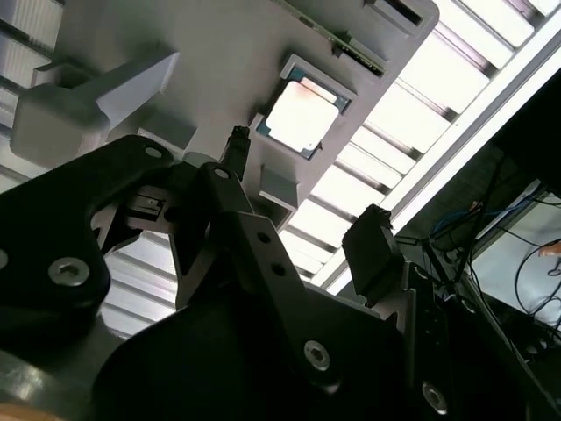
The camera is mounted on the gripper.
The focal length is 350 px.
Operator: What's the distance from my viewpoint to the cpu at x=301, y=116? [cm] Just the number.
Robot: 25
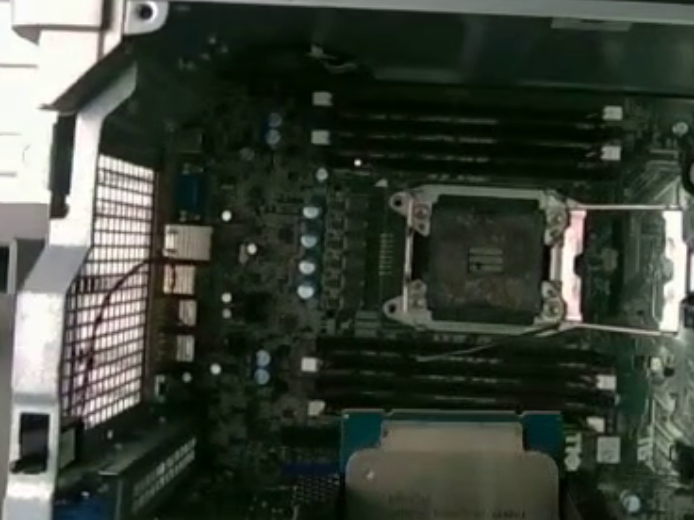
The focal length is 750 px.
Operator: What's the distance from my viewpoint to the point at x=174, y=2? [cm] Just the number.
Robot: 25
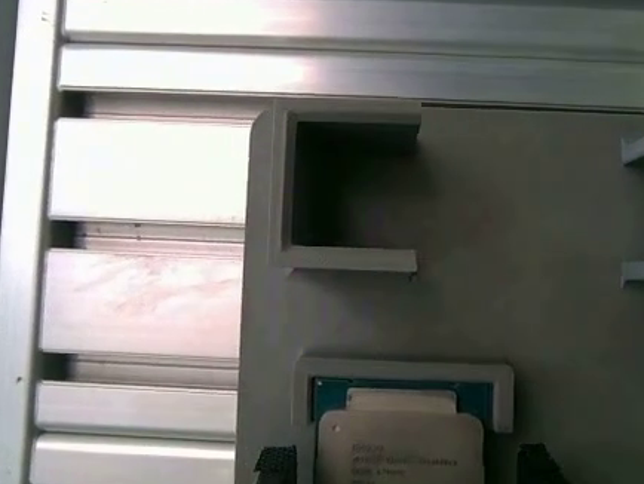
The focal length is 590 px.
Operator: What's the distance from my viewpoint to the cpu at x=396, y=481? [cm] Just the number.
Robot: 15
